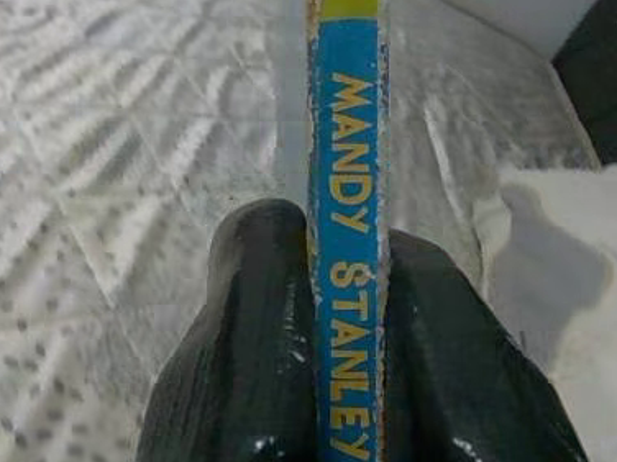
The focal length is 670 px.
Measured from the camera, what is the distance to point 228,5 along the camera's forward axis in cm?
83.5

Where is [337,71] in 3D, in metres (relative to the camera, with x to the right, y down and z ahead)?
(0.003, -0.017, 0.068)

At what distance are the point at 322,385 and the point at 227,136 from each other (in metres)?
0.571

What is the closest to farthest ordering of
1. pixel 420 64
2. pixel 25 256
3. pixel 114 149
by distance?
pixel 25 256, pixel 114 149, pixel 420 64

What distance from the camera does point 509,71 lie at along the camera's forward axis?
48.55 inches

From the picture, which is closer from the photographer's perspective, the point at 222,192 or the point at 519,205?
the point at 222,192

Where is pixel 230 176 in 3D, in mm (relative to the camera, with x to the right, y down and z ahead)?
(-68, -48, 579)

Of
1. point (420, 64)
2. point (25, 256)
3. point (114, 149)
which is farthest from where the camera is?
point (420, 64)

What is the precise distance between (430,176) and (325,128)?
72.6 cm

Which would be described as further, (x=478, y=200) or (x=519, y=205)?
(x=478, y=200)

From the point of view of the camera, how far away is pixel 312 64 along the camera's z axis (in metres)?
0.069

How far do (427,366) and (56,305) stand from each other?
1.218 ft

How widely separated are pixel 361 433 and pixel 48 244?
398 millimetres

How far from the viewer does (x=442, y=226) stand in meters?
0.707

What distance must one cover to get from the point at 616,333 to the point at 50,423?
0.363 m

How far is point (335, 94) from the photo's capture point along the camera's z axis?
6.8 cm

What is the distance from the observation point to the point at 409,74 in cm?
98.2

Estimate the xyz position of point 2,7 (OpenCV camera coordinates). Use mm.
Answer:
(-281, -206, 593)

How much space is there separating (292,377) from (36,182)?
44.2cm

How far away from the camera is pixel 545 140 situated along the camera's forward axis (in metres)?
1.053

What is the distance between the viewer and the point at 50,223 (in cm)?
43.8

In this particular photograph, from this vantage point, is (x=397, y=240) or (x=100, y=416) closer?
(x=397, y=240)

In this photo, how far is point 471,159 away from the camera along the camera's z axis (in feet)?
2.848
